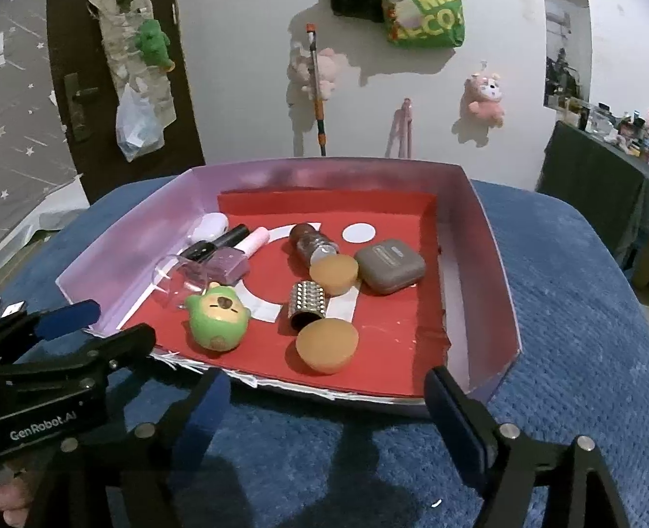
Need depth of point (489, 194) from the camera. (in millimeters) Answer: 362 millimeters
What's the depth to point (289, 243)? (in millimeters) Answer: 292 millimeters
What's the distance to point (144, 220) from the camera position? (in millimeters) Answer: 276 millimeters
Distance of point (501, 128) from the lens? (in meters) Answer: 1.129 meters
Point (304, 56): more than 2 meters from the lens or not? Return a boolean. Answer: false
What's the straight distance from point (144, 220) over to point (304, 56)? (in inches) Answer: 46.6 inches
